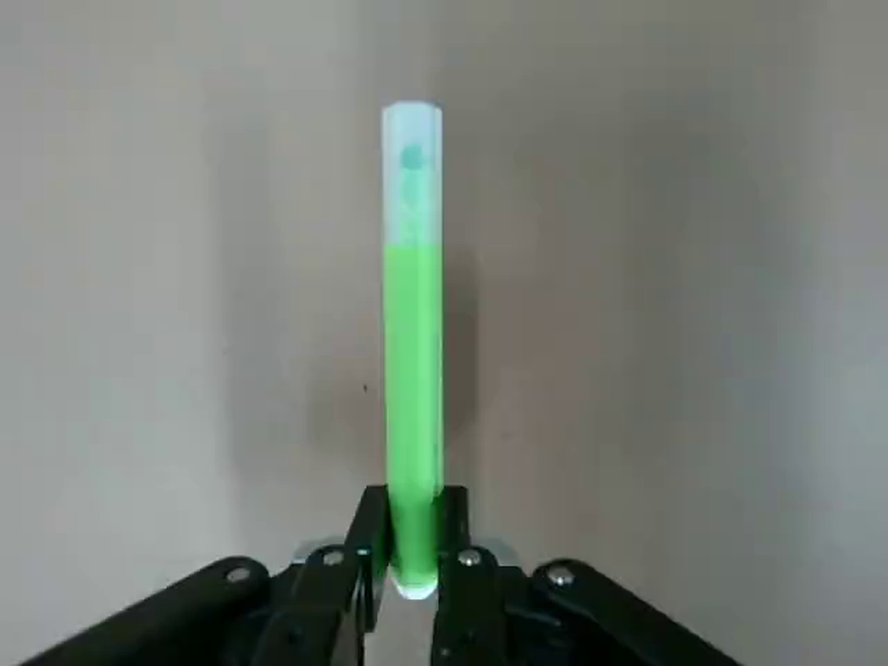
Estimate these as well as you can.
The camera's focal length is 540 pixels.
[request] wondering how long the green pen located at (411, 124) is
(1) 5.0 inches
(2) 3.4 inches
[reply] 1
[request] How wide must the gripper open to fit around the green pen located at (411, 124)?
[reply] 0.6 inches.
[request] What's the distance from my viewpoint to the green pen located at (411, 124)?
(1) 3.3 inches
(2) 5.2 inches
[reply] 2
